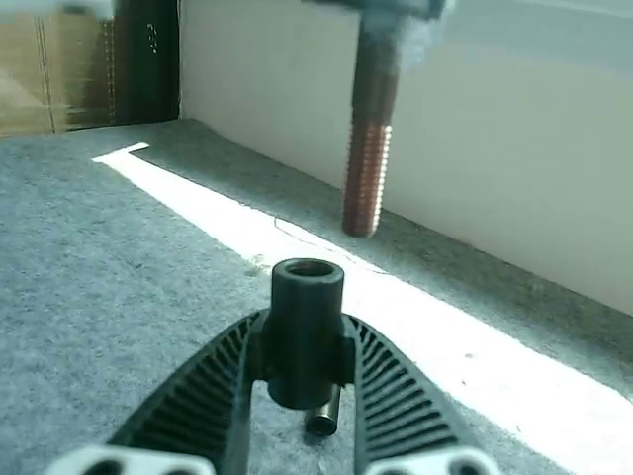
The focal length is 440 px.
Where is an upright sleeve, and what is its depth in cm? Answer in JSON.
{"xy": [308, 317], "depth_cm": 10.4}
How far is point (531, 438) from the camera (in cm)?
28.1
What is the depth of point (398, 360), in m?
0.10
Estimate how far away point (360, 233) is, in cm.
10.2
